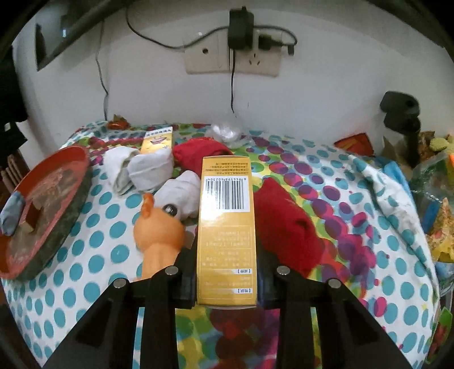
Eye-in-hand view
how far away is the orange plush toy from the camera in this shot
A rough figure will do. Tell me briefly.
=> Around 0.12 meters.
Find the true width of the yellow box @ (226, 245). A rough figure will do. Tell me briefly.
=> 0.03 meters
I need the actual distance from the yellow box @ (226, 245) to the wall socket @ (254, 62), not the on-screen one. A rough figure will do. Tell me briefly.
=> That's roughly 0.29 meters.
